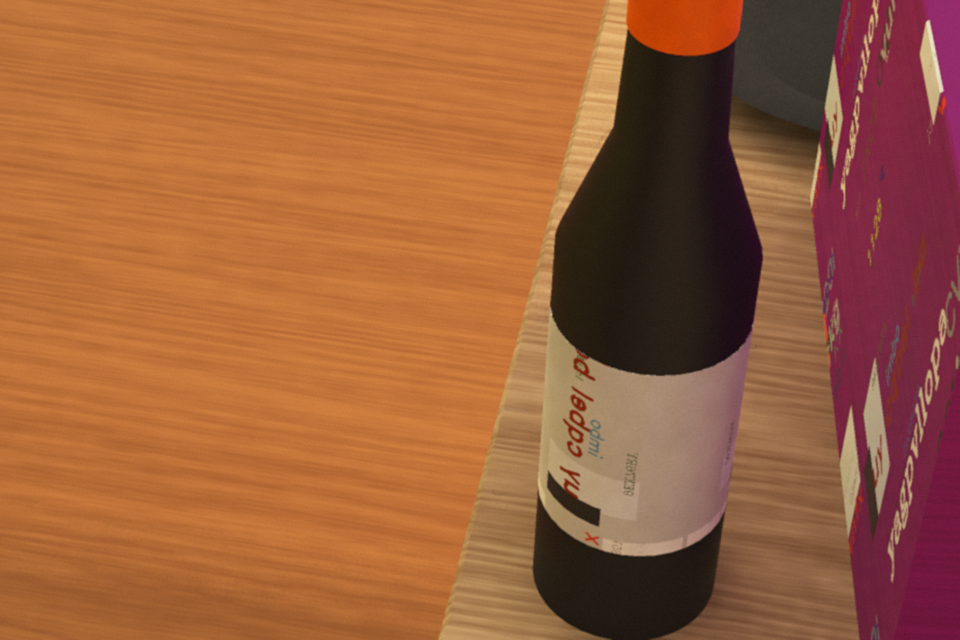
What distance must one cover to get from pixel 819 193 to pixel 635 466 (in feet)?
0.779

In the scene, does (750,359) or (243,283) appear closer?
(750,359)

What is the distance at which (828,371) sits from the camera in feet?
2.588

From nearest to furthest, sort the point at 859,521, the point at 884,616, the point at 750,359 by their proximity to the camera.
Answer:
the point at 884,616 → the point at 859,521 → the point at 750,359

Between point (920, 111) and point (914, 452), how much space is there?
101mm

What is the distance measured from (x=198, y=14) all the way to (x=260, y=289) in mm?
444

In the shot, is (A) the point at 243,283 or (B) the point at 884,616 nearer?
(B) the point at 884,616

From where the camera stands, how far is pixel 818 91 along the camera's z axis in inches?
36.05

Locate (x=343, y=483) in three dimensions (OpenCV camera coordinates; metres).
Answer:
(-0.109, 0.130, 1.721)

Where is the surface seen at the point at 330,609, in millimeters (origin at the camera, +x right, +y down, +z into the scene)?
(-112, 217, 1622)

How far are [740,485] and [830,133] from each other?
0.154m

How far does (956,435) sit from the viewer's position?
0.577 metres

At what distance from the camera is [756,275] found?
0.612 meters

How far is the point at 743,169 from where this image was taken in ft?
2.885

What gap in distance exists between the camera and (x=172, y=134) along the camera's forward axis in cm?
206.4

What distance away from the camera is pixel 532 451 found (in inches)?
29.65

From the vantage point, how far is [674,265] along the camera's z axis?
0.594 meters

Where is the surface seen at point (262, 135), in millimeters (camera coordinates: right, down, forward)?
(-208, -176, 2067)

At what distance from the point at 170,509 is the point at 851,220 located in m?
1.027

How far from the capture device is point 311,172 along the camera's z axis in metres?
2.026

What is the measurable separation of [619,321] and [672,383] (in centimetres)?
2.7

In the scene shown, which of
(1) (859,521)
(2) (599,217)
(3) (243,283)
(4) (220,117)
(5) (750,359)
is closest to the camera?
(2) (599,217)
